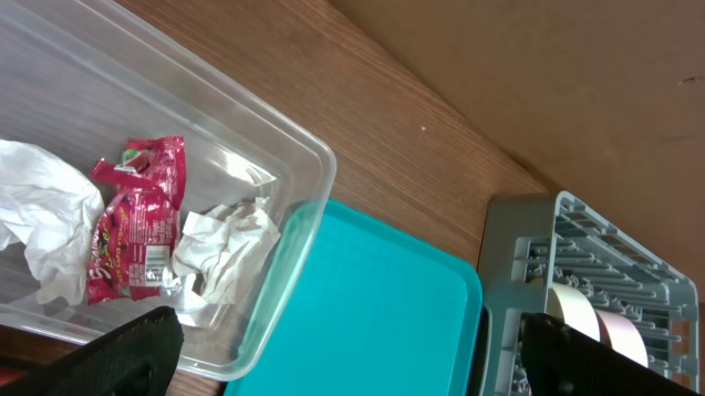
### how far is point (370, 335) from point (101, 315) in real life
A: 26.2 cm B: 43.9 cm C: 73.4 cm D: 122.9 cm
A: 26.2 cm

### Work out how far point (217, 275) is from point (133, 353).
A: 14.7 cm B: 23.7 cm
B: 23.7 cm

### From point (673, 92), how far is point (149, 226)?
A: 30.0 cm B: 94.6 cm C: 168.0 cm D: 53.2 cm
D: 53.2 cm

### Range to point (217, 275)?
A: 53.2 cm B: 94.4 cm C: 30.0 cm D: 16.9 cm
C: 30.0 cm

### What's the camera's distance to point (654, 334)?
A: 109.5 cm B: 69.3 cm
B: 69.3 cm

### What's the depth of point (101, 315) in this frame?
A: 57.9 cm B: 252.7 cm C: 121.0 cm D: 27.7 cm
D: 27.7 cm

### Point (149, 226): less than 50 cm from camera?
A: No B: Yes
B: Yes

